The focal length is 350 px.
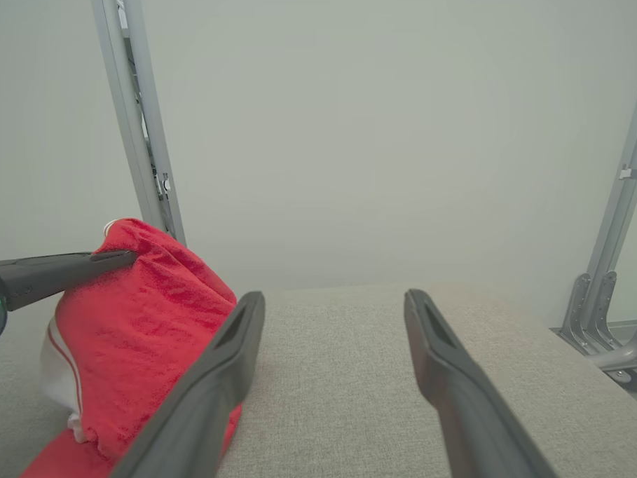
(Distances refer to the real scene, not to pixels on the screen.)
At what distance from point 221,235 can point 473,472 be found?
0.732 m

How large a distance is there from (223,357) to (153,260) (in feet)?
0.726

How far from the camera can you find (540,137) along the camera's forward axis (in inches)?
27.81

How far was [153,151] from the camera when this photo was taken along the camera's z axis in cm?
69.4

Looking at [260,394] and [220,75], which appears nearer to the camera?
[260,394]

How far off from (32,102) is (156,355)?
0.656 meters

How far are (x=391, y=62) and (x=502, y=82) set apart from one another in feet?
0.726

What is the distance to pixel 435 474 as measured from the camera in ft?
0.718

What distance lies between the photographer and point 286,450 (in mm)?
236

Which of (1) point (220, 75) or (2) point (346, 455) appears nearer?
(2) point (346, 455)

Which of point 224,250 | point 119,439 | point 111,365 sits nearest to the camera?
point 119,439

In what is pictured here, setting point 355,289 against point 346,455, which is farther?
point 355,289

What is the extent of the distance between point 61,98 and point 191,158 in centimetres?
24.1

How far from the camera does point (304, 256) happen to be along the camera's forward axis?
76.9cm

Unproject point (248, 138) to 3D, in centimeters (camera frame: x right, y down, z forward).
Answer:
(-13.6, -19.3, 69.2)

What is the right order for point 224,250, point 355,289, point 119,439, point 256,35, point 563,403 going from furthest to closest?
point 224,250, point 256,35, point 355,289, point 563,403, point 119,439

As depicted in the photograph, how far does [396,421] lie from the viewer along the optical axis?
26.0 cm

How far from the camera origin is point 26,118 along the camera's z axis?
650 mm

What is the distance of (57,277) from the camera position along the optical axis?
0.218 m

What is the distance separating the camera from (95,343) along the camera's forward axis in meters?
0.229

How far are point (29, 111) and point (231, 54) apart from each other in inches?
15.01

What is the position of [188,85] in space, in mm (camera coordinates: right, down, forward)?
(-237, -280, 662)

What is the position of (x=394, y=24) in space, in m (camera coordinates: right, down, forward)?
(0.136, -0.382, 0.641)
